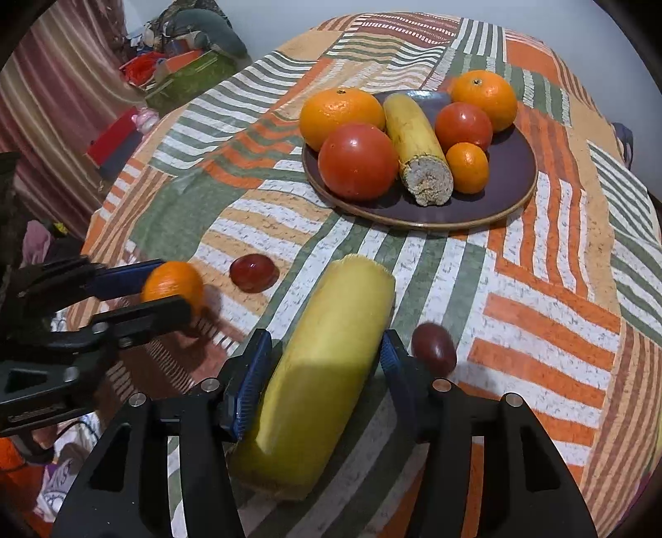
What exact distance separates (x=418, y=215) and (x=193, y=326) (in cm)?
15.2

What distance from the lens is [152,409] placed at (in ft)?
0.199

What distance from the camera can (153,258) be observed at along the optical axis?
0.590ft

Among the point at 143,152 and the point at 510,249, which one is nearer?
the point at 510,249

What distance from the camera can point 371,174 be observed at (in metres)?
0.133

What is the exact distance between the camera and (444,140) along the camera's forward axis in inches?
5.92

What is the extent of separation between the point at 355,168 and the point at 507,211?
0.093m

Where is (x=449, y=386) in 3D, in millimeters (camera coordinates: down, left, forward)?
(37, -42, 71)

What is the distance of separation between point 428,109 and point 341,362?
234 millimetres

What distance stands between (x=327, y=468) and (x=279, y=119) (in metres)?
0.315

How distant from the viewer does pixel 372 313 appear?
0.103 m

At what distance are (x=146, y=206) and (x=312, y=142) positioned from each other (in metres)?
0.185

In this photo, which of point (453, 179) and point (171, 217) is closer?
point (453, 179)

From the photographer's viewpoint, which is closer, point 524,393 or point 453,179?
point 524,393

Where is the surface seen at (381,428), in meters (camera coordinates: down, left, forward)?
(0.066, -0.025, 0.093)

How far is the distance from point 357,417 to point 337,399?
2.3cm

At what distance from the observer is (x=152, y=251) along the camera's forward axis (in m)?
0.182

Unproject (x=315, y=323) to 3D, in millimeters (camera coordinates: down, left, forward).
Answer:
(19, 3, 99)

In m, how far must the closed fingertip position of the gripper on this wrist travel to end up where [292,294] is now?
0.033

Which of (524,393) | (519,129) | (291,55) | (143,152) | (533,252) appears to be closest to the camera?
(524,393)

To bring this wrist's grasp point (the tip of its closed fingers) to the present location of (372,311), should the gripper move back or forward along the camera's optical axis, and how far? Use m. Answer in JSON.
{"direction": "back", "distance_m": 0.026}

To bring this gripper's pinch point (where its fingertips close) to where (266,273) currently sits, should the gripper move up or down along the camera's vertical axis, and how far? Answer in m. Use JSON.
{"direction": "up", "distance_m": 0.037}

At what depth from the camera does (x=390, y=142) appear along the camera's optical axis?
5.24 inches

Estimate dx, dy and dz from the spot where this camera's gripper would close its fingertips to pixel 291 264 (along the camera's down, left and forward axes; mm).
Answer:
(-42, 20, 20)

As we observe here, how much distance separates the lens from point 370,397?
0.339 feet

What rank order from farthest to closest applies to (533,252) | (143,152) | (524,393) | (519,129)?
1. (143,152)
2. (519,129)
3. (533,252)
4. (524,393)

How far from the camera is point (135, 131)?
0.662 metres
